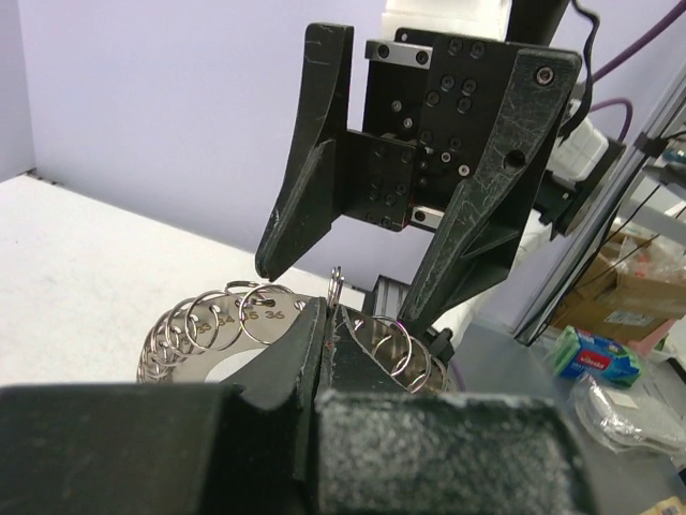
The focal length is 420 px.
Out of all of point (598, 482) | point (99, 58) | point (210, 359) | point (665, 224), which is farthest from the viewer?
point (99, 58)

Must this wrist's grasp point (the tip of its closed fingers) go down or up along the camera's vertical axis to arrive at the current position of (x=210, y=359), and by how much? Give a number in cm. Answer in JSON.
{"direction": "down", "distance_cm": 2.1}

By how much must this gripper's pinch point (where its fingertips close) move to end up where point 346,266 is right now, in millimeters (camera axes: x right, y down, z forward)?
(17, -8, 716)

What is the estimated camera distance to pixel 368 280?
87.2 cm

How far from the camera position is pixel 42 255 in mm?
642

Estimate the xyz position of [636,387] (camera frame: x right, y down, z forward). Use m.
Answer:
(0.505, 0.215, 0.712)

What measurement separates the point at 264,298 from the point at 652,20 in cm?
68.2

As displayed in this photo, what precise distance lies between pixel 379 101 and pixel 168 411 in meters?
0.195

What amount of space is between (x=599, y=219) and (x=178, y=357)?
2.314ft

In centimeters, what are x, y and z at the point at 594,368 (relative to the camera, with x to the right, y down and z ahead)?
(43.6, 18.3, 71.7)

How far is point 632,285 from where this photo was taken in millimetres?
837

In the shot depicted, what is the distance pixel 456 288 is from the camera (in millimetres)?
177

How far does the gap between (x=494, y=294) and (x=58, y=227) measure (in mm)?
788

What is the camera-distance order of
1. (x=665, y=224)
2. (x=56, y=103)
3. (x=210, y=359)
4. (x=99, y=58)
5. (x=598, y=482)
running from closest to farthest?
(x=210, y=359) → (x=598, y=482) → (x=665, y=224) → (x=99, y=58) → (x=56, y=103)

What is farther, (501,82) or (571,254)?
(571,254)

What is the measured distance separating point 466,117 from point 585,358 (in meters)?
0.688

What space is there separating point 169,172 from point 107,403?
86.9 centimetres

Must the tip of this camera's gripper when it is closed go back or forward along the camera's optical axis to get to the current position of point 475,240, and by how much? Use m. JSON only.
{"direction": "forward", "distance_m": 0.020}

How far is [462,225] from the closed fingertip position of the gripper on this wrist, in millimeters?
62

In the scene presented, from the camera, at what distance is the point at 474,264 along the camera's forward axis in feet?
0.609

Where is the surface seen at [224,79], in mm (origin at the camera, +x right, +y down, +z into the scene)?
(-199, -312, 718)

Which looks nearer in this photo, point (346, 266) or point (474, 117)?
point (474, 117)

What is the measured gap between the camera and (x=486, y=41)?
16.4 centimetres

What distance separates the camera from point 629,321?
930 millimetres

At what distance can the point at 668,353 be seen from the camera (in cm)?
237.1

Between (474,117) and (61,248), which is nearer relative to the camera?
(474,117)

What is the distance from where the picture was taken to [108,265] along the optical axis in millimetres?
665
